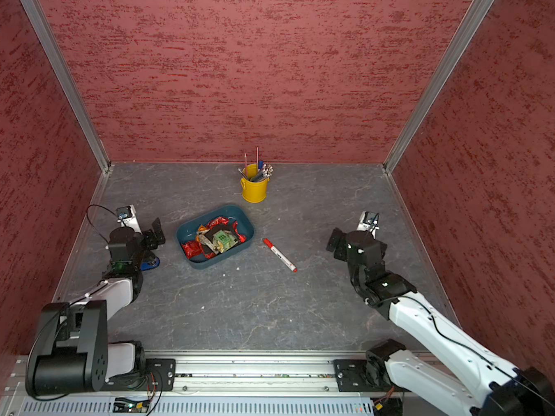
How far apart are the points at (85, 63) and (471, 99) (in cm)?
116.4
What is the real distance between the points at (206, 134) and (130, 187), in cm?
35.9
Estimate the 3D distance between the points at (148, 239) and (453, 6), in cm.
105.8
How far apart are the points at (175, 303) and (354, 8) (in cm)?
97.0
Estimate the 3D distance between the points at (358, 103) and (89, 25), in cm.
89.3
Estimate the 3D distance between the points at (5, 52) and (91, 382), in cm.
77.3
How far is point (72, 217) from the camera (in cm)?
104.0
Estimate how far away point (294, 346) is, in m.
0.804
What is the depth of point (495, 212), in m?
0.769
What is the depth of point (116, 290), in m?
0.592
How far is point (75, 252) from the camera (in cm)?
103.1
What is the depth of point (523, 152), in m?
0.696
